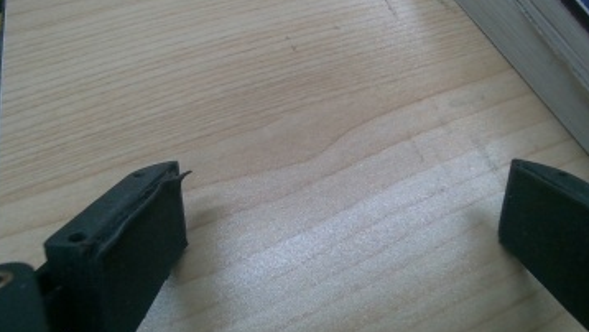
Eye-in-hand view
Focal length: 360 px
Question: Camera distance of the bare wooden table @ x=283, y=124? Tell me briefly. Write "NOT_FOUND" for anything that's not in the picture.
Answer: Looks like 11.8 centimeters.

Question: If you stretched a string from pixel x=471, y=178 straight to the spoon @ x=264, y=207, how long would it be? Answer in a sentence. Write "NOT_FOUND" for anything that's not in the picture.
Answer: NOT_FOUND

